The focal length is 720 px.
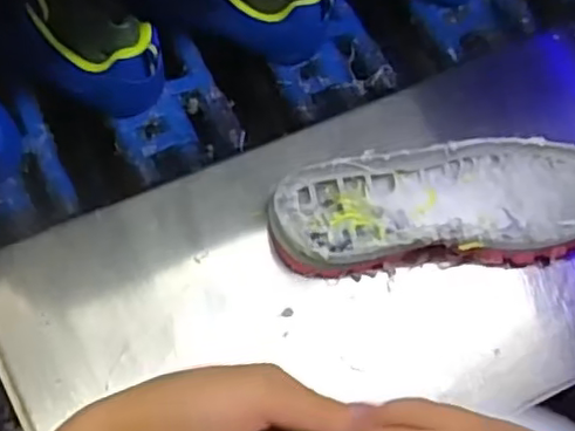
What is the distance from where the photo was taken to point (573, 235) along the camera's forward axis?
0.49m

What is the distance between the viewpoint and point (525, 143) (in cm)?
52.4

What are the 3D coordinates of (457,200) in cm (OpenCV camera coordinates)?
(11.9, -1.1, 51.3)

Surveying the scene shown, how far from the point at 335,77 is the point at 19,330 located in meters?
0.32

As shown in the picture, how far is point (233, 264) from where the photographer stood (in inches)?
19.62

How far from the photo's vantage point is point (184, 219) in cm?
50.4

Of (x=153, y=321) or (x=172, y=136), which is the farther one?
(x=172, y=136)

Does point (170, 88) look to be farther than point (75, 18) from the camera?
Yes

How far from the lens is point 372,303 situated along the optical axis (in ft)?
1.62

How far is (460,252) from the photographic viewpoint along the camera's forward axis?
0.50m

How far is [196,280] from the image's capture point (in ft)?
1.61

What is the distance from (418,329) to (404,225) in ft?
0.23

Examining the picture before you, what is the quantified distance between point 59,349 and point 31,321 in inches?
1.12

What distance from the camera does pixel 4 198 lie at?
0.54 metres

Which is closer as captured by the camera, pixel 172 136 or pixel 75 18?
pixel 75 18

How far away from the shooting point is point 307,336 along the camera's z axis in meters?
0.48

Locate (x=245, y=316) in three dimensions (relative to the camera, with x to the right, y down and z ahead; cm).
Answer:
(-2.8, 6.8, 48.4)

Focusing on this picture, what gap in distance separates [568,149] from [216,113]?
0.27m

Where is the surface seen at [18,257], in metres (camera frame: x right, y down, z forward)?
(-0.187, 0.029, 0.493)

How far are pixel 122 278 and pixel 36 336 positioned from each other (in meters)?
0.07

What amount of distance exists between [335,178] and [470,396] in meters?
0.17
